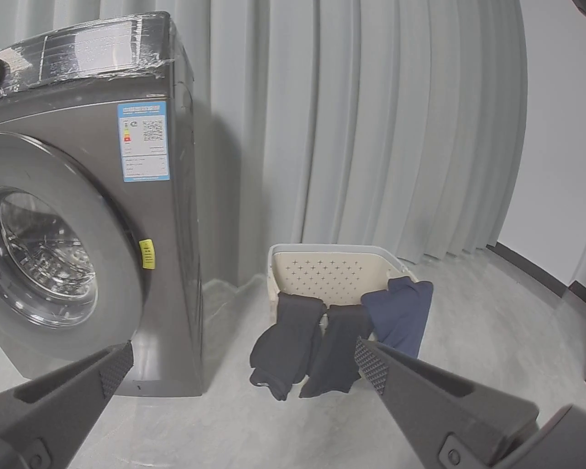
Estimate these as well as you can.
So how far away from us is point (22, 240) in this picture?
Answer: About 29.4 cm
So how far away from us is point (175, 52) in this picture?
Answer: About 24.2 cm
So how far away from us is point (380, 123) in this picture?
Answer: About 94.5 cm
